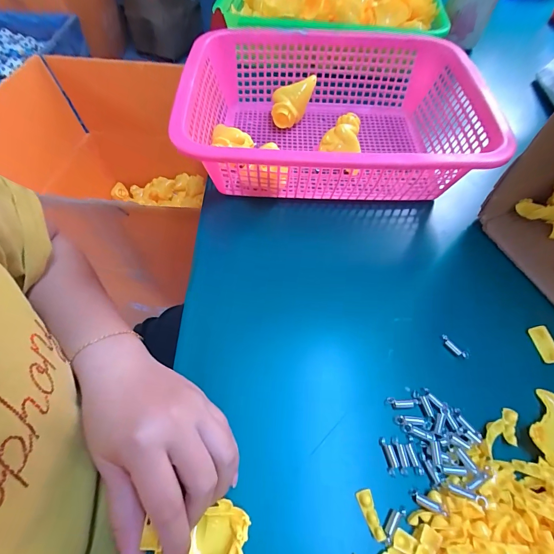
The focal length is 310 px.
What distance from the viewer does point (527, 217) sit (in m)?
0.350

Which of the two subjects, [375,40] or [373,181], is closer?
[373,181]

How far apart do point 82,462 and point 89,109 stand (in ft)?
2.882

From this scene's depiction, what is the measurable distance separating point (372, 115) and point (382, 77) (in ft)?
0.170

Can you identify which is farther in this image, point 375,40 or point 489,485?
point 375,40

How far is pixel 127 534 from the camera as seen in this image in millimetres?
190

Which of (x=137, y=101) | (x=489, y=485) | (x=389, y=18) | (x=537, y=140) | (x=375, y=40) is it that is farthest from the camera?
(x=137, y=101)

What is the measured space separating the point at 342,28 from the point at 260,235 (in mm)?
313

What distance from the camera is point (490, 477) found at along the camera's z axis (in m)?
0.227

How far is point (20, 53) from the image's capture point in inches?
47.51

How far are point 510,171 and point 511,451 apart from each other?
267mm

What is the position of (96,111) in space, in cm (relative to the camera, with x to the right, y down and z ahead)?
(-46.6, -42.9, 79.4)

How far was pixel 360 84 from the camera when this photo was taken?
0.473 metres

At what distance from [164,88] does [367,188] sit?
56.5cm

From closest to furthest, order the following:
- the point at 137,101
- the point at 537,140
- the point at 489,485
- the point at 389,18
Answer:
the point at 489,485, the point at 537,140, the point at 389,18, the point at 137,101

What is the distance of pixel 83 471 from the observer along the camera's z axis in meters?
0.216

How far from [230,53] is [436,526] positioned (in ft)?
1.812

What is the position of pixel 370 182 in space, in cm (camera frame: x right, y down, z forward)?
(10.3, -10.4, 33.9)

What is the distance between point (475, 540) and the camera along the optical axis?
0.203 m

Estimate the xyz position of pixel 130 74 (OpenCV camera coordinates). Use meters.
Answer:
(-0.327, -0.451, 0.687)

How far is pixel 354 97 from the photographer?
47.9cm

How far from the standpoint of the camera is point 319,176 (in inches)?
12.90
